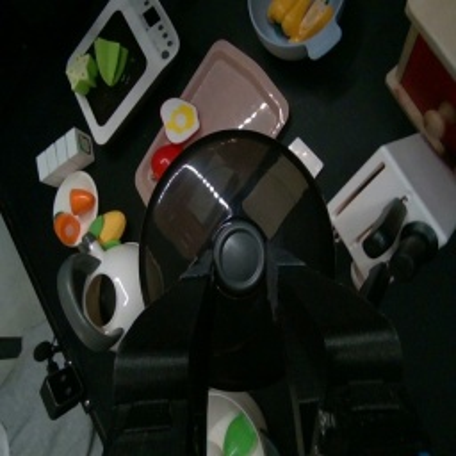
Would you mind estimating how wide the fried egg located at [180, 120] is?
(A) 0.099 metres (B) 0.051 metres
B

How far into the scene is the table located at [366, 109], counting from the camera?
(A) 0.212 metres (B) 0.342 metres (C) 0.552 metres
B

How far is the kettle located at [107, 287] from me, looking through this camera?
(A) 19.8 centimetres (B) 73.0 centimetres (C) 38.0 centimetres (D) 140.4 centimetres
C

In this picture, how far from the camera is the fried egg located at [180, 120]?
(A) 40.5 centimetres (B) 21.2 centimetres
A

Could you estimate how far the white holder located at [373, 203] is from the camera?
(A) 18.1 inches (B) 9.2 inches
B

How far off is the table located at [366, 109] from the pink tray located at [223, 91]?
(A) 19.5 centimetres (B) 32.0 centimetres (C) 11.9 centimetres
A

